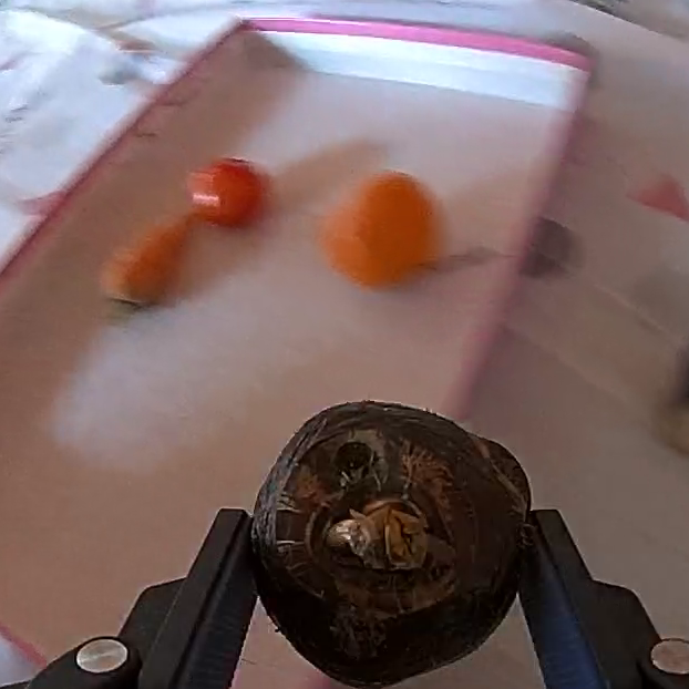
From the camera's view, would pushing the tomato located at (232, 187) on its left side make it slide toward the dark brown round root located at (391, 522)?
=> yes
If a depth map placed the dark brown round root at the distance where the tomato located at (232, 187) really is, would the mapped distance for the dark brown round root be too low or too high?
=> too high
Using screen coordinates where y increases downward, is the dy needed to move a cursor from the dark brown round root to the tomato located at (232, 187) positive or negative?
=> negative
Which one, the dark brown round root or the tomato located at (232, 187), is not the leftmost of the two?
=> the dark brown round root
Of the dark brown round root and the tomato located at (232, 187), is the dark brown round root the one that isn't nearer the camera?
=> no
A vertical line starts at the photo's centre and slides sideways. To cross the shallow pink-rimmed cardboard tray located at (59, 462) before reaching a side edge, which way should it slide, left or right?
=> left
